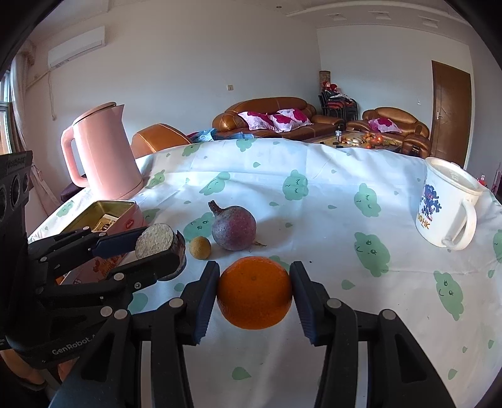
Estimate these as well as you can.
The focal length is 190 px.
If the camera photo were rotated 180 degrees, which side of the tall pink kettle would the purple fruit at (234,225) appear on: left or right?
Left.
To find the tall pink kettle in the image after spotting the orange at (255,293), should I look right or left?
Left.
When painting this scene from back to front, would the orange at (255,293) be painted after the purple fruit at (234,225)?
Yes.
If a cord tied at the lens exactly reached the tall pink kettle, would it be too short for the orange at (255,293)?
No.
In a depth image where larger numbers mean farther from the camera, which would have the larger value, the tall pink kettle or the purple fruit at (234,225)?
The tall pink kettle.
